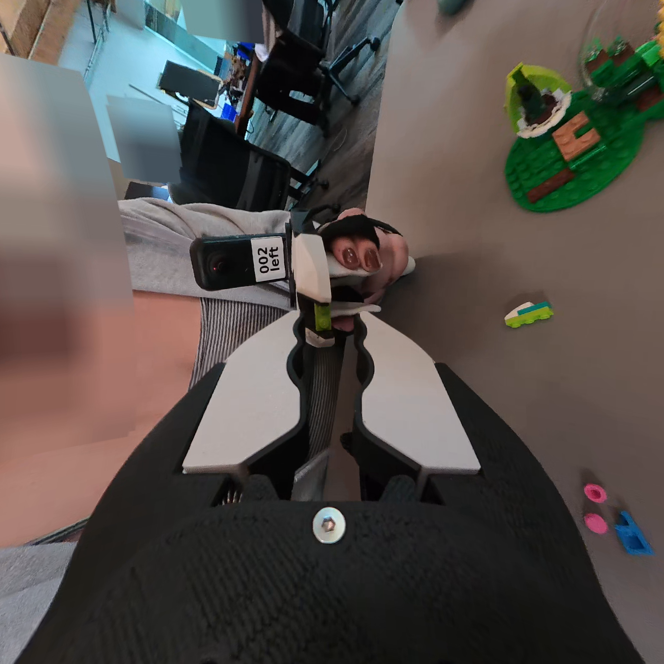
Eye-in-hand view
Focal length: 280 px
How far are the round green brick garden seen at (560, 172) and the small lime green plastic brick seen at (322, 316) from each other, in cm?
17.4 cm.
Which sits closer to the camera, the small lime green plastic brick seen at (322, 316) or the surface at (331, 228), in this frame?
The small lime green plastic brick seen at (322, 316).
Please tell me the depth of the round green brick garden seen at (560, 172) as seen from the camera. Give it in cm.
17.1 cm.
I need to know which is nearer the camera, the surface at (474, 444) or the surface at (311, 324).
The surface at (474, 444).
